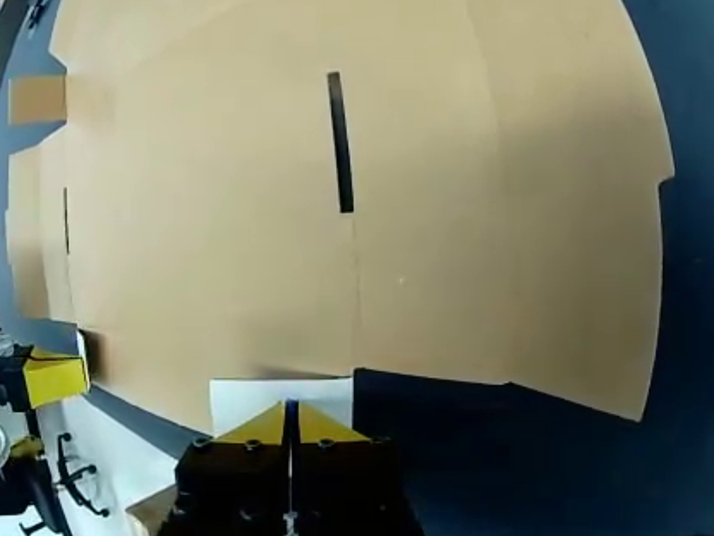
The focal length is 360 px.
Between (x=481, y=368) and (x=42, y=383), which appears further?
(x=42, y=383)

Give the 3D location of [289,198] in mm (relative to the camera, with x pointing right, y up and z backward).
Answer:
(-21, 22, -113)

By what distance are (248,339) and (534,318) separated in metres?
0.091

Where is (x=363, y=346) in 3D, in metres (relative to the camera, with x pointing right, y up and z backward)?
(0.002, -0.022, -0.103)

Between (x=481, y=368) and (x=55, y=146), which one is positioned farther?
(x=55, y=146)

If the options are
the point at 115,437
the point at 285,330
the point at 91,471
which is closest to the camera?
the point at 285,330

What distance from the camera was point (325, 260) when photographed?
0.108 meters

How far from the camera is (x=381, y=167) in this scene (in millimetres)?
100

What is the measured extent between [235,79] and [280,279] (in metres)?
0.080

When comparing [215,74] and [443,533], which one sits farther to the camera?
[215,74]

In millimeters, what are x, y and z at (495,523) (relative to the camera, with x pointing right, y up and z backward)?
(48, -78, -87)

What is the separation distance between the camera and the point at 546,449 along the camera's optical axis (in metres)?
0.083

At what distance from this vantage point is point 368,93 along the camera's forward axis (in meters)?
0.101

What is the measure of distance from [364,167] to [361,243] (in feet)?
0.072

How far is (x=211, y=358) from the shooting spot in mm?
127

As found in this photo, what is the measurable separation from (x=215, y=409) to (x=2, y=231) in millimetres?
407

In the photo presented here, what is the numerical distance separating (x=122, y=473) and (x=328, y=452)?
2.183 meters

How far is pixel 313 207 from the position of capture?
0.109 m

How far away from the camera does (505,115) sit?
0.086m

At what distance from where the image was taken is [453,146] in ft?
0.302

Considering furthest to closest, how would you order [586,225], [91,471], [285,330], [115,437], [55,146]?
[91,471], [115,437], [55,146], [285,330], [586,225]

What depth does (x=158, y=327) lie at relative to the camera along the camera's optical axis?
140 millimetres

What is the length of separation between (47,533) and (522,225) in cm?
435.7
